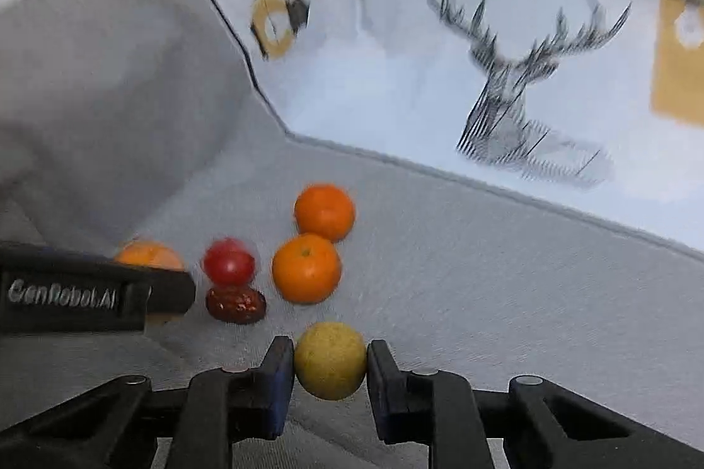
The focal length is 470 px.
1. After the wrist spins the camera 360 degrees about its viewing axis, where does the red fruit at (228, 262) appear, right or left? Format: JSON
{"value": "left"}
2. Suppose someone stood far beyond both objects, looking straight back toward the camera. Which would be farther from them, the small tan-yellow round fruit at (329, 356) or the deer drawing? Format: JSON
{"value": "the small tan-yellow round fruit"}
3. If they were matching objects, which would take up more pixels in this wrist-camera shot, the small tan-yellow round fruit at (329, 356) or the orange at (305, 265)? Format: JSON
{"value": "the small tan-yellow round fruit"}
4. To guide a person at the camera from the deer drawing to the orange at (305, 265), do I say go left or right? Format: JSON
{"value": "left"}
5. Which of the small tan-yellow round fruit at (329, 356) or the red fruit at (228, 262) sits with a smaller gap to the image's upper border? Format: JSON
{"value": "the red fruit"}
6. If the orange at (305, 265) and the deer drawing are sorted by x with reverse=False, which ends up last, the orange at (305, 265) or the deer drawing? Format: JSON
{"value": "the deer drawing"}
